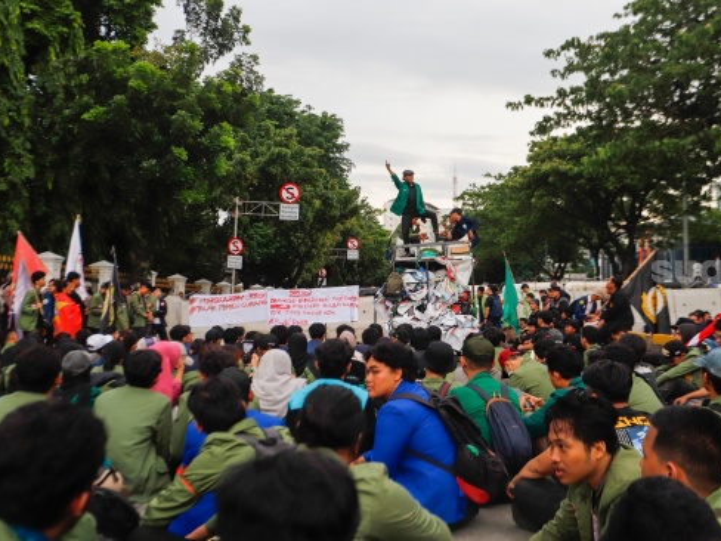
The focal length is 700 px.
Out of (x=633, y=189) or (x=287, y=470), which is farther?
(x=633, y=189)

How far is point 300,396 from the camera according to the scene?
425 centimetres

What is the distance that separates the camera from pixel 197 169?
2095cm

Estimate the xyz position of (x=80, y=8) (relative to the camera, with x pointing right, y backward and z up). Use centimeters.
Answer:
(-838, -2158, 788)

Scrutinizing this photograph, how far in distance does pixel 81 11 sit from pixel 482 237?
997 inches

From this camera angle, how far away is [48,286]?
458 inches

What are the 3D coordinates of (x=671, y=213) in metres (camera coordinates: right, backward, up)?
(13.44, -29.37, 2.46)

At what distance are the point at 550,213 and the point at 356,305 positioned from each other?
65.9ft

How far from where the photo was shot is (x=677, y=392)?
5906mm

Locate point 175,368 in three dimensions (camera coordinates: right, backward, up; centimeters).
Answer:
(-150, -579, -80)

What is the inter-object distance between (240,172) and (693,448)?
25852 millimetres

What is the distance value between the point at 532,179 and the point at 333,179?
36.4 ft

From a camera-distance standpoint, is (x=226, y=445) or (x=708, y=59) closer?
(x=226, y=445)

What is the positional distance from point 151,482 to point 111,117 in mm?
16358

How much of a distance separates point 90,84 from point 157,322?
8214mm

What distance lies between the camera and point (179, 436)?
4.56 meters

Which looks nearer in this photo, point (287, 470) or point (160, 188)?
point (287, 470)

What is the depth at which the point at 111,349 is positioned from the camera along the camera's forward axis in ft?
20.4

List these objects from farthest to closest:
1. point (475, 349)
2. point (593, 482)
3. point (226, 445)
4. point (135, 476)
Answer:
point (475, 349), point (135, 476), point (226, 445), point (593, 482)

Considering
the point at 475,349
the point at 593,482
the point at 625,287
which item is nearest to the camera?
the point at 593,482

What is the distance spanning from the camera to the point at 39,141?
62.7 feet

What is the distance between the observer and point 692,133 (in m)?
17.2

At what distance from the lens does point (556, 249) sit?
44530mm
